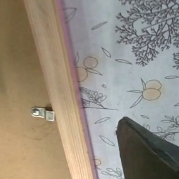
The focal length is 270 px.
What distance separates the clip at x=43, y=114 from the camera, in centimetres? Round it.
17 centimetres
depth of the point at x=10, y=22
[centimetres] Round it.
14 centimetres
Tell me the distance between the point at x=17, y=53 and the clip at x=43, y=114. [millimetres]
44 millimetres
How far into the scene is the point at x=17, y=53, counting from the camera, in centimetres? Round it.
15 centimetres
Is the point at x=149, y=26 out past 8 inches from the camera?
no
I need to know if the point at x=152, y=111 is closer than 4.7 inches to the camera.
no
